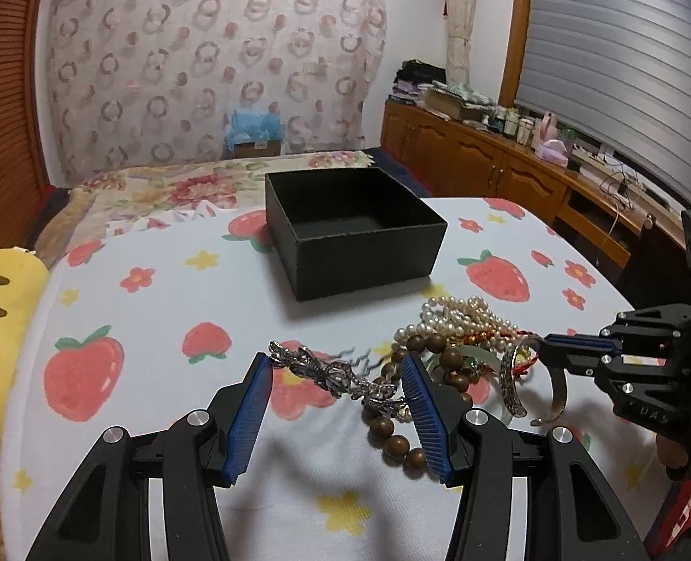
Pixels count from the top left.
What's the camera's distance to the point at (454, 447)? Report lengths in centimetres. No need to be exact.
Roughly 7 centimetres
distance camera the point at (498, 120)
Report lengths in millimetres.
Roughly 1536 millimetres
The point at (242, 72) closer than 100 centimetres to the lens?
No
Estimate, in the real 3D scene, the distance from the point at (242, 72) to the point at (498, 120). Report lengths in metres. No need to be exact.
Roughly 1.65 metres
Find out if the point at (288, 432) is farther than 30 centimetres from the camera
No
